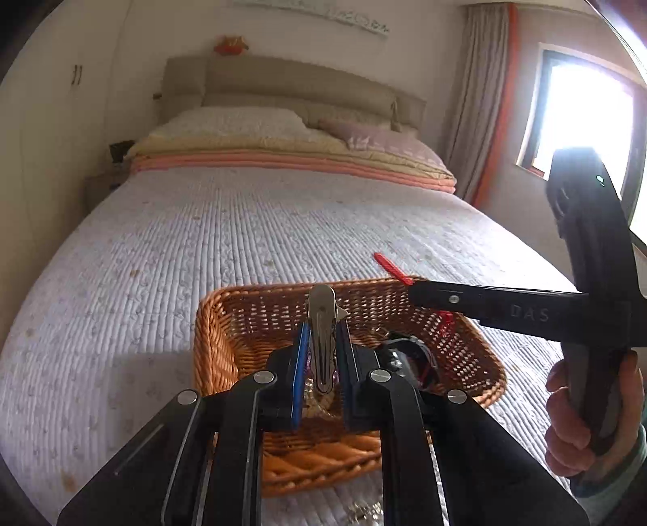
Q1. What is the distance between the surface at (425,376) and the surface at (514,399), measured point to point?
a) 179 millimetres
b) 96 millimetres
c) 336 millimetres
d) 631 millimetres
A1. a) 179 millimetres

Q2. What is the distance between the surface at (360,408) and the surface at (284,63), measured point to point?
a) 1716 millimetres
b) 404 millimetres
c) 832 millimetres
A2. a) 1716 millimetres

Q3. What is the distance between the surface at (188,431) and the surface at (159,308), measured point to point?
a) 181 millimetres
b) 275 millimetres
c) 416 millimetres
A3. b) 275 millimetres

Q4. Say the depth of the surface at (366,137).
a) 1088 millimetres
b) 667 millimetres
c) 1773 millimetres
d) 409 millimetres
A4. a) 1088 millimetres

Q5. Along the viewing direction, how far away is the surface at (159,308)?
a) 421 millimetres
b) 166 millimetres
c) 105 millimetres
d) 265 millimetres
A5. d) 265 millimetres

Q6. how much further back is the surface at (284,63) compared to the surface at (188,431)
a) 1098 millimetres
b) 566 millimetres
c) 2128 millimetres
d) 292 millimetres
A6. a) 1098 millimetres

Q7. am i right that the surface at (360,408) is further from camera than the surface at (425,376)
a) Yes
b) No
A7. b) No

